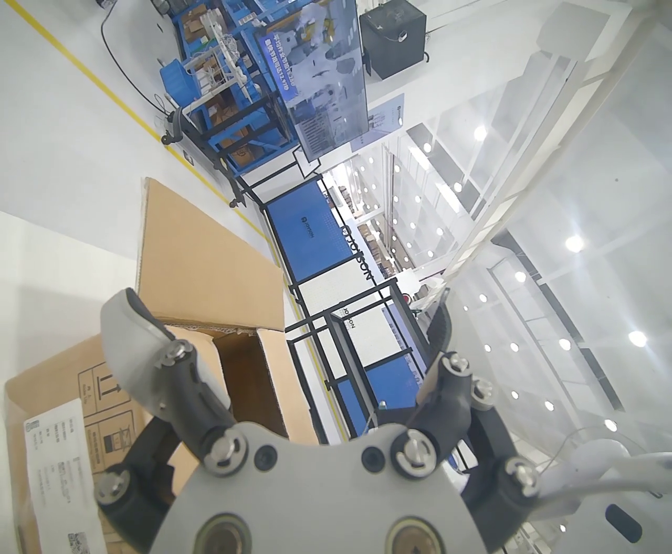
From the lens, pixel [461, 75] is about 308cm away.
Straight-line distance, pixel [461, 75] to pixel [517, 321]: 453cm.
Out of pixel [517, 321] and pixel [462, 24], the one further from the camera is pixel [517, 321].
